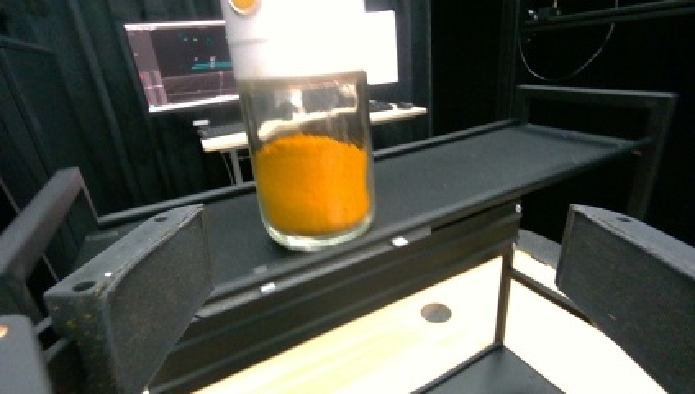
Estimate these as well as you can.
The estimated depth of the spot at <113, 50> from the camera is 153 centimeters.
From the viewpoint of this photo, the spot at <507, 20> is 128 centimeters away.
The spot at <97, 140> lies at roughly 159 centimeters from the camera.
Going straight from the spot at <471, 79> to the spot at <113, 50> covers 156 centimeters.
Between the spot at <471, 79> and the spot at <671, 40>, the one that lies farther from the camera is the spot at <471, 79>.
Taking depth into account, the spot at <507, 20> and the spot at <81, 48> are 171 centimeters apart.
